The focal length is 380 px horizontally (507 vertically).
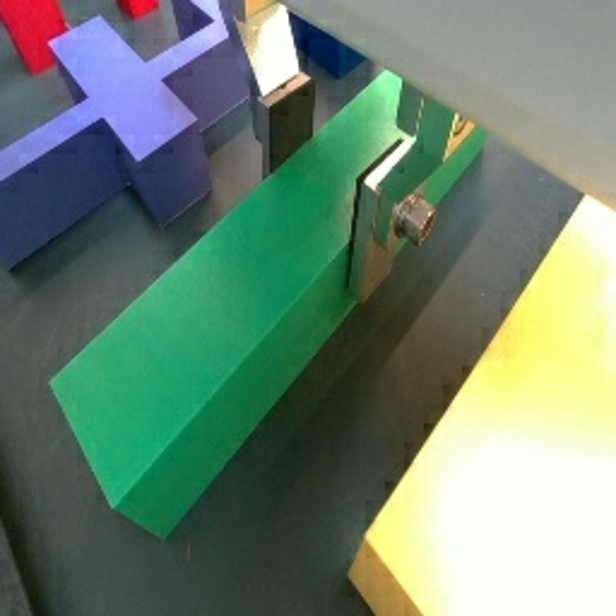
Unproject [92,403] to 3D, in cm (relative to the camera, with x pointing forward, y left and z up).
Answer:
(10.2, 5.7, -1.9)

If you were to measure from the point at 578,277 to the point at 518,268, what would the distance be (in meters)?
0.074

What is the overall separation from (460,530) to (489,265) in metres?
0.116

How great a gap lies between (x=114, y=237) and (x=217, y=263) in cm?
8.7

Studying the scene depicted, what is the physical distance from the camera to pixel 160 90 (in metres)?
0.176

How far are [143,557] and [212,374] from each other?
55mm

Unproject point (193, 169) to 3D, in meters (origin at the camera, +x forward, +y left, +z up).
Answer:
(0.176, 0.050, 0.050)

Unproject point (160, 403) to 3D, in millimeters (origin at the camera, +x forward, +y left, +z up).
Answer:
(102, 38, -19)

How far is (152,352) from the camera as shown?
10.8 centimetres

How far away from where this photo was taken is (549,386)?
0.082m

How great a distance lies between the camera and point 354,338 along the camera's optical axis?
15.1 centimetres

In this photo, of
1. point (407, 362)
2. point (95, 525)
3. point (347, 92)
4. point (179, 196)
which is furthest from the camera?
point (347, 92)

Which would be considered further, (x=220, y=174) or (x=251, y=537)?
(x=220, y=174)

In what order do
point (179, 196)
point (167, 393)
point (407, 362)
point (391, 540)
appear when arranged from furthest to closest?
point (179, 196) > point (407, 362) > point (167, 393) > point (391, 540)

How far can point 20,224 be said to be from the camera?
6.52 inches

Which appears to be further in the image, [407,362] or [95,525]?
[407,362]

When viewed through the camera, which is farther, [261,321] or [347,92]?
[347,92]

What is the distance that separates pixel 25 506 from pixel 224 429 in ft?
0.244

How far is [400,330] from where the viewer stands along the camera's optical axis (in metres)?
0.151

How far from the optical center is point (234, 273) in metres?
0.119

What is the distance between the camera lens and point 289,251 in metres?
0.123

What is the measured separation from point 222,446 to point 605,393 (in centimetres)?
10.2

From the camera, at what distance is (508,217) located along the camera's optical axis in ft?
0.574
